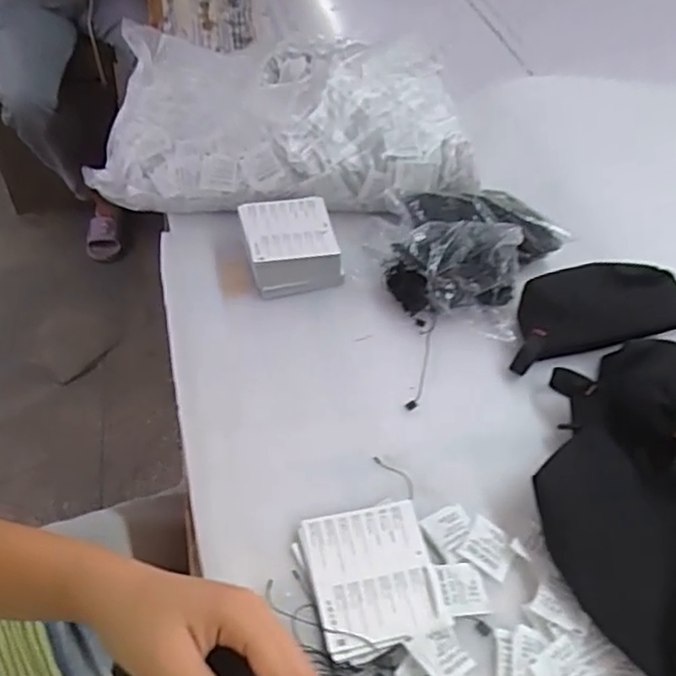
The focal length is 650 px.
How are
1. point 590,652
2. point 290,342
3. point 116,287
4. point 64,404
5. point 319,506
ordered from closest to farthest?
point 590,652 < point 319,506 < point 290,342 < point 64,404 < point 116,287

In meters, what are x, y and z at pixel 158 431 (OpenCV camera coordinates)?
(-0.409, 0.215, 1.490)

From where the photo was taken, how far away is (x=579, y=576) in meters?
0.480

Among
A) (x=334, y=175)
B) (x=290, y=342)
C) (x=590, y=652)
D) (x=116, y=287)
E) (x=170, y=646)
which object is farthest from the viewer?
(x=116, y=287)

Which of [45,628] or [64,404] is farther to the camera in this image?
[64,404]

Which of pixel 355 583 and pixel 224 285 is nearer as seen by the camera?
pixel 355 583

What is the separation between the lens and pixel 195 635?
30.7 centimetres

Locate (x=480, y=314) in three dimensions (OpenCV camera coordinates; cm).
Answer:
(14.5, -2.4, 66.2)

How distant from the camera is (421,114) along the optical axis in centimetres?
79.8

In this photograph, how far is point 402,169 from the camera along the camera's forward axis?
2.465ft

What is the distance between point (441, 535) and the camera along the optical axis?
514 mm

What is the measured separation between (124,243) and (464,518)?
4.945ft

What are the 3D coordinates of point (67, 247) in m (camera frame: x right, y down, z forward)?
(-0.758, -0.254, 1.828)

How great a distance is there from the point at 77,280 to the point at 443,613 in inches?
60.74

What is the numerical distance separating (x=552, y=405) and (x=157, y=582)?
0.416m

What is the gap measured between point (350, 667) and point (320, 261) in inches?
14.93

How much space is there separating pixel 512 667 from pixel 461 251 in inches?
14.51

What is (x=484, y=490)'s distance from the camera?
0.545 meters

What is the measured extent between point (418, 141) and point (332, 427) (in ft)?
1.162

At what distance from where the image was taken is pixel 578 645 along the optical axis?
0.457 m

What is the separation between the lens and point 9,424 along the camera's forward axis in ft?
5.077

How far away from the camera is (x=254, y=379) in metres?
0.627

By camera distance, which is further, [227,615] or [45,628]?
[45,628]
